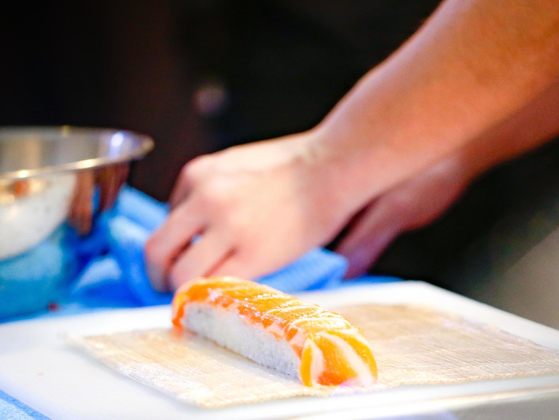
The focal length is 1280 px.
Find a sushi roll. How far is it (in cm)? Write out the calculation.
Position in the image: (274, 330)
Opposite edges: (176, 294), (376, 369)
Span in the image = √((376 - 176)² + (369 - 294)²) = 214 px
Physical span ≈ 11.2 cm
Depth = focal length · physical span / span in the image = 1280 · 11.2 / 214 = 67.0 cm
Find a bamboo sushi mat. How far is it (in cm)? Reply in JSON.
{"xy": [384, 332], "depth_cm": 73.5}
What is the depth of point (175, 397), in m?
0.634
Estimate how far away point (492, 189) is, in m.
1.089
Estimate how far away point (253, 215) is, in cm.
87.3
